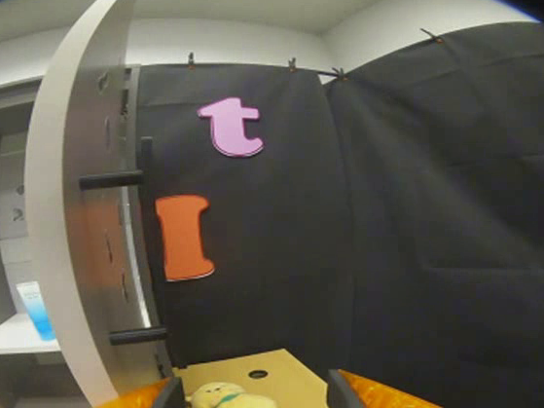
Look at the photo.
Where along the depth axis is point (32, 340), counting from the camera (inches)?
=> 16.6 in
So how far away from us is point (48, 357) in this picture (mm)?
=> 604 mm
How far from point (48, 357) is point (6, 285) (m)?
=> 0.260 m
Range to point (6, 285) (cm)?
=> 56.0 cm
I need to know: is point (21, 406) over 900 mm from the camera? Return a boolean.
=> false
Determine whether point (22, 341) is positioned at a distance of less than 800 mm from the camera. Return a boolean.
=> true
